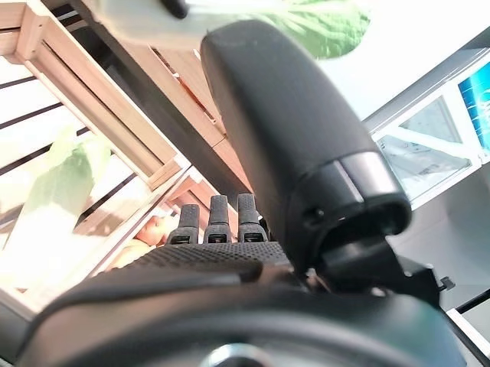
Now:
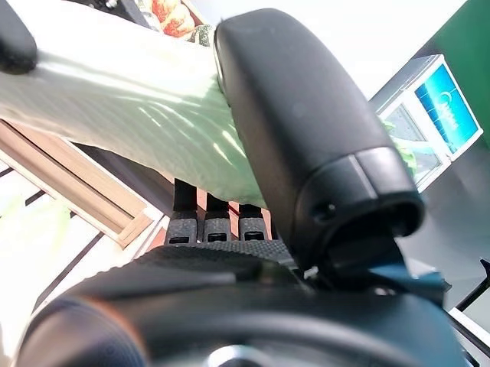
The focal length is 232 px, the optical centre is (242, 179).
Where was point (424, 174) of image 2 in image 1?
[449, 175]
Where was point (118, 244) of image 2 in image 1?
[148, 186]
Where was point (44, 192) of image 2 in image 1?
[89, 129]
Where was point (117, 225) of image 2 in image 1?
[148, 169]
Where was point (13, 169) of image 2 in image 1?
[63, 104]
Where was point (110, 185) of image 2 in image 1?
[147, 130]
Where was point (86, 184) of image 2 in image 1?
[125, 127]
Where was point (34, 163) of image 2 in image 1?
[81, 101]
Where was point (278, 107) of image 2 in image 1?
moved
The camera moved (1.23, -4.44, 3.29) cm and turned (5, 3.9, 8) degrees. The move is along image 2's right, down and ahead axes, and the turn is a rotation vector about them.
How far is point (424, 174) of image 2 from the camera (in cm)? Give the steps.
Match in image 1: (449, 175)
Lens distortion: small
Without the rotation = (449, 175) rotated by (-5, -3.9, -8) degrees = (421, 169)
Disparity in y = 169 - 174 = -5 px, too small to triangulate
Depth ≈ 145.4 cm
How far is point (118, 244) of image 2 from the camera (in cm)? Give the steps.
Match in image 1: (148, 186)
Lens distortion: small
Without the rotation = (148, 186) rotated by (-5, -3.9, -8) degrees = (132, 222)
Disparity in y = 222 - 244 = -22 px
Pixels from centre = 222 - 179 = 43 px
Depth = (focal length × move down - pixels from centre × move ahead) / disparity = (232 × (-4.44) - 43 × 3.29) / (-22) = (-1030.08 - 141.47) / (-22) = -1171.55 / (-22) = 53.3 cm
